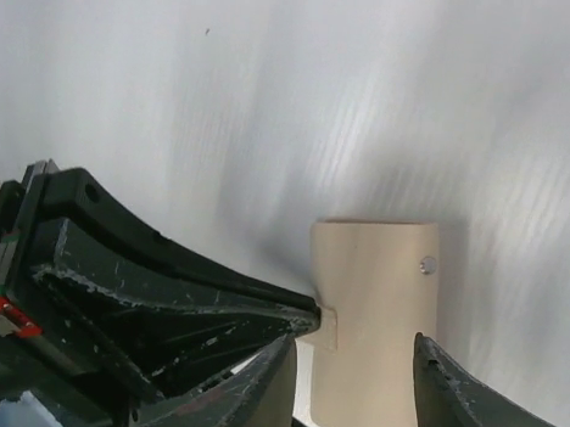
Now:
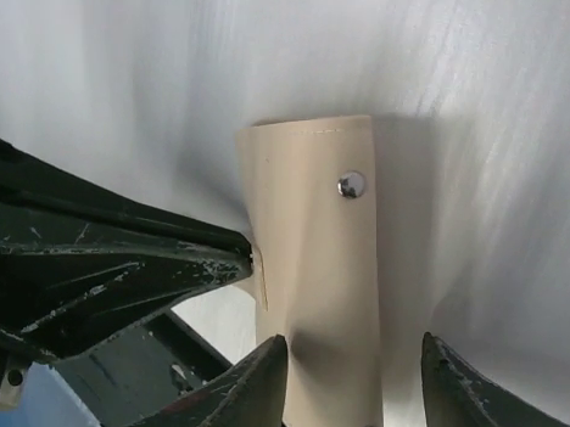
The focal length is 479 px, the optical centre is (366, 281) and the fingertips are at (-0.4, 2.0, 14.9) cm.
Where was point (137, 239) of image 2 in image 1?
[251, 302]
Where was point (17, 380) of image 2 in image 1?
[135, 417]
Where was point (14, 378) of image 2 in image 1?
[134, 416]
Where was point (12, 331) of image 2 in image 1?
[145, 375]
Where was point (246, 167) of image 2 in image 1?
[319, 250]
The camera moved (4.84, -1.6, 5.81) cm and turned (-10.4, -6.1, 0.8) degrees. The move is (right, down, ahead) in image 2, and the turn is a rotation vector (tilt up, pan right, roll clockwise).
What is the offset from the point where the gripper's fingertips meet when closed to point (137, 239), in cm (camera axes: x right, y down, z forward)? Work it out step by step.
Match in image 1: (251, 302)
Lens distortion: small
Without the rotation = (251, 302) rotated by (10.4, 6.1, -0.8) degrees = (303, 216)
Shift in x = 303 - 137 = 166 px
Pixels from centre = 303 - 366 = -63 px
Depth = (focal length * move right - pixels from centre * move ahead) / shift = (479 * 4.84 - (-63) * 5.81) / 166 = (2318.36 - (-366.03)) / 166 = 2684.39 / 166 = 16.2 cm
Right of the camera = (x - centre x) * depth / focal length = (137 - 366) * 16.2 / 479 = -7.7 cm
Down from the camera = (y - centre y) * depth / focal length = (239 - 281) * 16.2 / 479 = -1.4 cm
From the fingertips = (right, down, depth) - fingertips = (-7.7, -1.4, 16.2) - (-0.4, 2.0, 14.9) = (-7.3, -3.4, 1.3) cm
Between the fingers? no
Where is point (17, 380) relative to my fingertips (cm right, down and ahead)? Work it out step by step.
Match in image 1: (135, 417)
Lens distortion: small
Without the rotation = (135, 417) rotated by (10.4, 6.1, -0.8) degrees = (203, 325)
Shift in x = 203 - 17 = 186 px
Pixels from centre = 203 - 366 = -163 px
Depth = (focal length * move right - pixels from centre * move ahead) / shift = (479 * 4.84 - (-163) * 5.81) / 186 = (2318.36 - (-947.03)) / 186 = 3265.39 / 186 = 17.6 cm
Right of the camera ~ -13.0 cm
Down from the camera ~ 3.7 cm
From the fingertips = (right, down, depth) - fingertips = (-13.0, 3.7, 17.6) - (-0.4, 2.0, 14.9) = (-12.6, 1.7, 2.7) cm
Between the fingers? no
